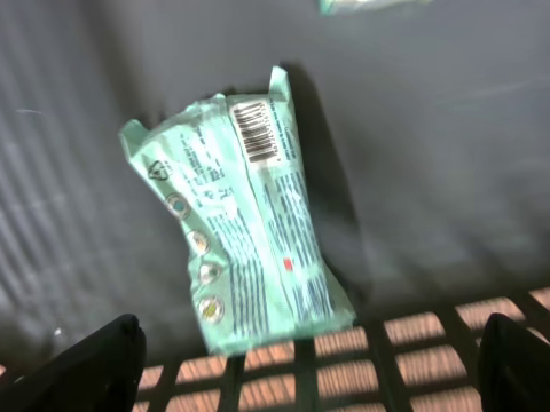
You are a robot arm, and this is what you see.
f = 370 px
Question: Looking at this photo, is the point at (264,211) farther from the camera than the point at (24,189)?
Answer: no

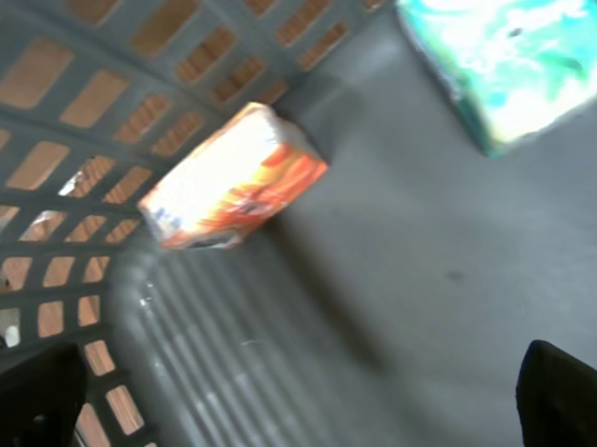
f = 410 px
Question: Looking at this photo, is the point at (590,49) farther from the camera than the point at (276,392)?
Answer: no

